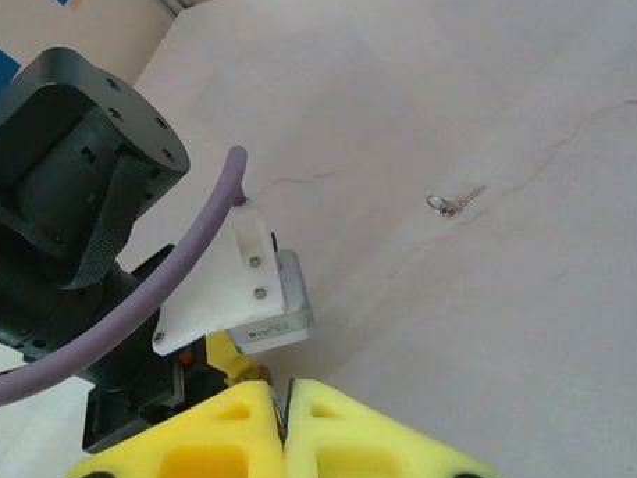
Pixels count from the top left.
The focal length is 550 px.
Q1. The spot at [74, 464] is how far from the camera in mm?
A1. 426 mm.

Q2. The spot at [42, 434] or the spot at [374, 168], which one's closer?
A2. The spot at [374, 168].

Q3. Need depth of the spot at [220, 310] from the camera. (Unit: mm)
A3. 252 mm.

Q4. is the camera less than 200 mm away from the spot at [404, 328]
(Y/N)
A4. N.

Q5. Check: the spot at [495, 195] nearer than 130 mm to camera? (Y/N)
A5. N.

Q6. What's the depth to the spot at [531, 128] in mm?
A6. 332 mm.

